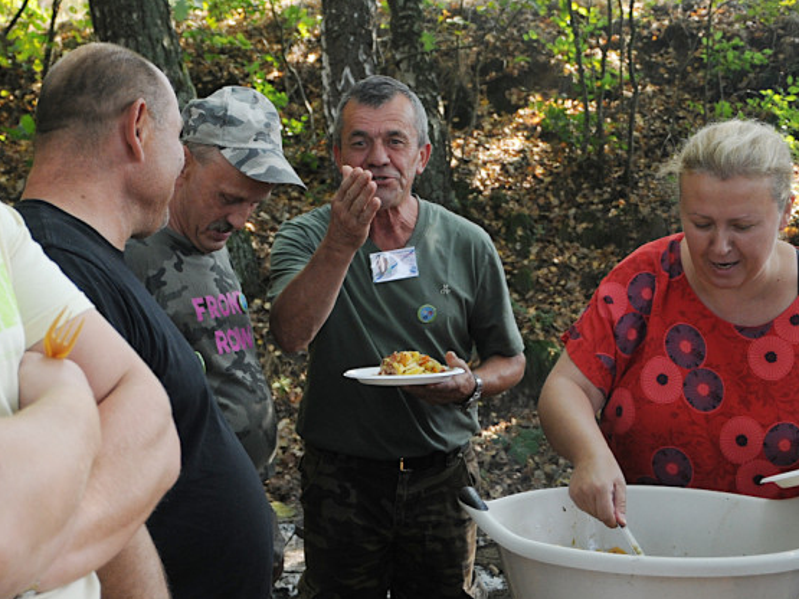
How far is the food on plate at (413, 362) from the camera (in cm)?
307.2
